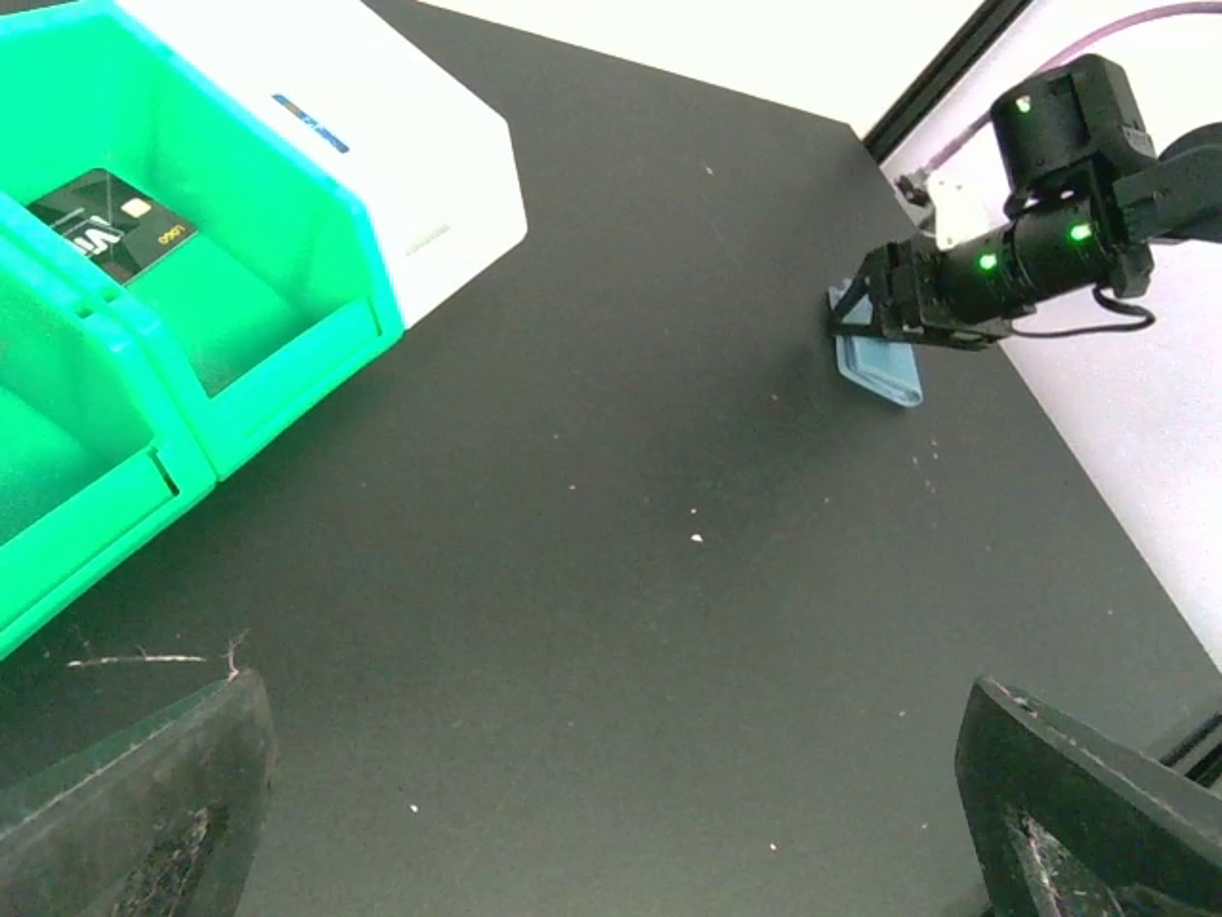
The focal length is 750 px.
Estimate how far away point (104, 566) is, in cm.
25.1
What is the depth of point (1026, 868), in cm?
8.1
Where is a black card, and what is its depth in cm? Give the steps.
Location: (117, 224)
Opposite edges: (68, 183), (159, 257)
Span in pixels = √((159 - 68)² + (257 - 183)²) = 117 px
True span ≈ 5.3 cm
Depth = focal length × true span / span in pixels = 750 × 5.3 / 117 = 34.0 cm
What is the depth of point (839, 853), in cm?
37.0
